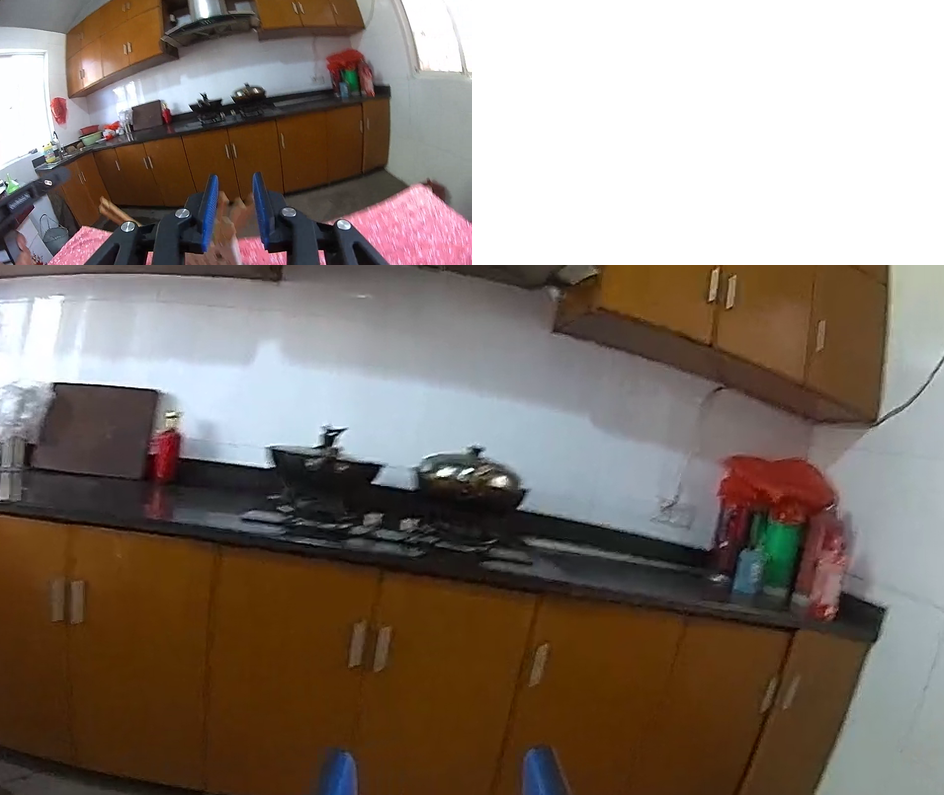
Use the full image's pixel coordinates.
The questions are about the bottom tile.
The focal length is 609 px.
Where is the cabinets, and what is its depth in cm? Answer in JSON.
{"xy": [286, 664], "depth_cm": 137.9}
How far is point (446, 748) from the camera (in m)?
1.49
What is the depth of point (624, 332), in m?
1.59
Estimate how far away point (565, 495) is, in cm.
191.6
